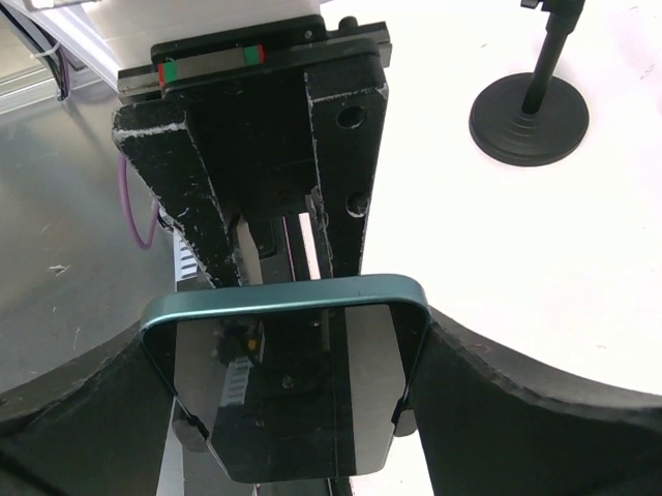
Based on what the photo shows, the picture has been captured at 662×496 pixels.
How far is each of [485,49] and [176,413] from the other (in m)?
0.55

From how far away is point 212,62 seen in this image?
0.12m

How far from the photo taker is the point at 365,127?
0.433 feet

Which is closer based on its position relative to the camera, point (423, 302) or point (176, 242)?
point (423, 302)

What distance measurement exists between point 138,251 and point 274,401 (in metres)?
0.42

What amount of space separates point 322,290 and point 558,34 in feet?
1.23

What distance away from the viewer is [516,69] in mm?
523

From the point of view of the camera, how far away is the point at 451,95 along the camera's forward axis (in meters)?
0.52

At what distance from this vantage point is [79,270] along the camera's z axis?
501mm

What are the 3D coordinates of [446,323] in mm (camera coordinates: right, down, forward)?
(29, 19, 117)

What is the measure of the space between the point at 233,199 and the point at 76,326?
1.338 feet

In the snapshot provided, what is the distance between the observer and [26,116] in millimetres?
636

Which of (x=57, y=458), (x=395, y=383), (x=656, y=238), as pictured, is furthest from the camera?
(x=656, y=238)

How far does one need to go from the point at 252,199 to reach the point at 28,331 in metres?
0.45

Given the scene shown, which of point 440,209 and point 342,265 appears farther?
point 440,209

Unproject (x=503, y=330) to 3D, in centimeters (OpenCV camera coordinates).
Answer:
(15.0, 7.2, 40.4)

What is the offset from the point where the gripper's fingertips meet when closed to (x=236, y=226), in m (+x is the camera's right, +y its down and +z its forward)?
(-0.021, -0.027, 0.012)

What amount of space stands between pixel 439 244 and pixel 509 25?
0.995ft

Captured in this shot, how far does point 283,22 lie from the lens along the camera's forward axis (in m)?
0.13

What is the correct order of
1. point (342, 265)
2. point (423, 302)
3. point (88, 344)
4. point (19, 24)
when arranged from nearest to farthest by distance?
point (423, 302), point (342, 265), point (88, 344), point (19, 24)

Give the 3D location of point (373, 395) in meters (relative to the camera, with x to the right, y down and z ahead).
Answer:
(0.013, 0.046, 0.142)

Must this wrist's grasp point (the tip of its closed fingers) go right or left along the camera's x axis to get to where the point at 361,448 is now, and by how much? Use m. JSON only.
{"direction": "right", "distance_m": 0.025}

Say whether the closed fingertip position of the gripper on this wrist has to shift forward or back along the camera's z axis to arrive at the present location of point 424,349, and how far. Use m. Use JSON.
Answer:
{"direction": "back", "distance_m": 0.031}

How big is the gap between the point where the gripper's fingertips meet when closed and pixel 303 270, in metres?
0.31

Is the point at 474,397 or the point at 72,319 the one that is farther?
the point at 72,319

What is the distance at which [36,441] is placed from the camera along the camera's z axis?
59mm

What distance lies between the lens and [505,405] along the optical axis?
0.07m
